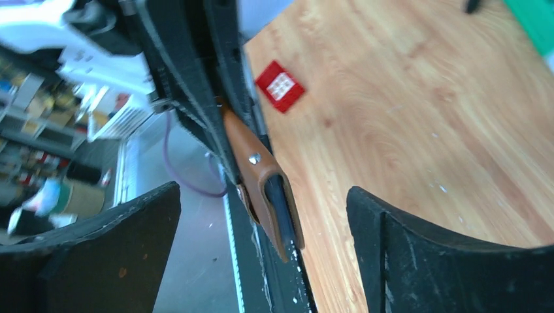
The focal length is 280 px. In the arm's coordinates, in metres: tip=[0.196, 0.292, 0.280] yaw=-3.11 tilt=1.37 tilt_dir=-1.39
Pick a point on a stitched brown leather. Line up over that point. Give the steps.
Stitched brown leather: at (247, 146)
Where the gripper would land: (263, 188)
Error right in the image: about -0.002 m
Error up in the image: about 0.021 m
Image right, in the arm's axes = (cos(yaw), sin(yaw)) = (cos(-3.11), sin(-3.11)) = (-1.000, -0.032)
Image up, in the arm's axes = (-sin(yaw), cos(yaw)) = (0.032, -1.000)
Move = error right * image right + error up * image up = -0.002 * (-1.000, -0.032) + 0.021 * (0.032, -1.000) = (0.003, -0.021) m
New position = tip + move = (0.196, 0.292) + (0.003, -0.021) = (0.199, 0.271) m
Distance to move = sqrt(0.003^2 + (-0.021)^2) = 0.021 m
Already lined up (within 0.02 m)? 0.021 >= 0.02, so no
